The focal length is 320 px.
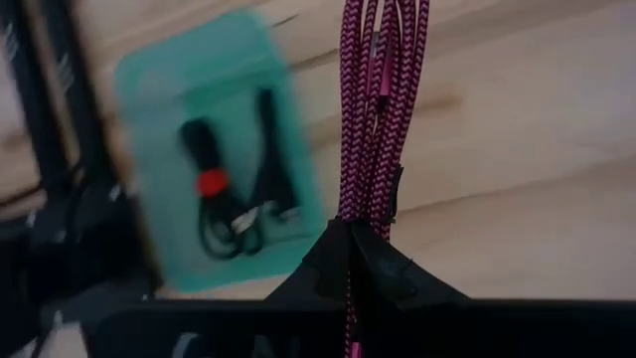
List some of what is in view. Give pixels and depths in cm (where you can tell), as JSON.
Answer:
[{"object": "dark tie", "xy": [392, 189]}, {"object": "red tie", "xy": [212, 183]}, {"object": "tray", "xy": [158, 109], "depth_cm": 31.3}]

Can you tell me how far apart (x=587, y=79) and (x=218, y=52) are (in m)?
0.299

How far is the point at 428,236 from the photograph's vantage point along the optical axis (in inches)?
10.52

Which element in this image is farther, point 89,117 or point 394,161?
point 89,117

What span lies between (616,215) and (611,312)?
0.274 metres

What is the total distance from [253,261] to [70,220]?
0.615 ft

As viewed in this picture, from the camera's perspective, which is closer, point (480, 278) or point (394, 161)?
point (394, 161)

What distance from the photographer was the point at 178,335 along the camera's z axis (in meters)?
0.035

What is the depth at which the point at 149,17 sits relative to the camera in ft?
1.006

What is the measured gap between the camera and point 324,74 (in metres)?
0.274

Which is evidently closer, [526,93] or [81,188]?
[526,93]

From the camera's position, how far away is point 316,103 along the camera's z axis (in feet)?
0.913

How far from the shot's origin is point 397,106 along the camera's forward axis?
0.105m

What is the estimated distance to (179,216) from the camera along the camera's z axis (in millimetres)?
317

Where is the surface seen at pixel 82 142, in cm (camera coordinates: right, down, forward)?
(-23.5, -3.9, 31.5)

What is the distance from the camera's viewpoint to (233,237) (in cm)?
29.2

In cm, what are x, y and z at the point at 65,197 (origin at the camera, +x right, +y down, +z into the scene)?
(-25.7, 1.5, 32.1)

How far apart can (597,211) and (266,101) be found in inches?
10.88
